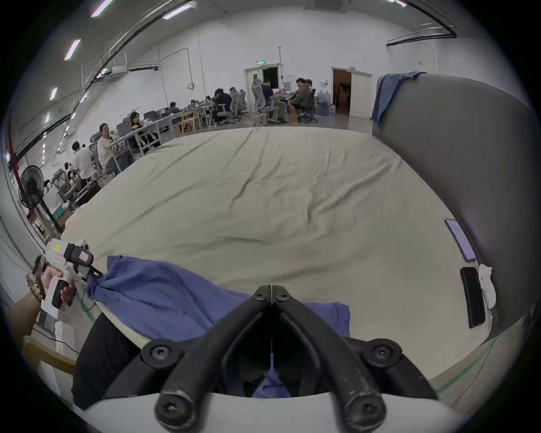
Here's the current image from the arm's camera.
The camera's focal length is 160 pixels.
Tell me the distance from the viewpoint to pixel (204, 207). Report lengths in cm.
around 43.4 centimetres
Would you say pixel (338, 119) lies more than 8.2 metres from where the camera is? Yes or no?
no
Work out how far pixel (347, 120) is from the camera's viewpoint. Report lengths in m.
around 4.453 metres
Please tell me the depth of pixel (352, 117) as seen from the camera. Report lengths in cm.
around 502.9 centimetres
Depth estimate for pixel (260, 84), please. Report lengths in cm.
around 287.4 centimetres
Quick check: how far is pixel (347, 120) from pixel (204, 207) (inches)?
around 232.2 inches
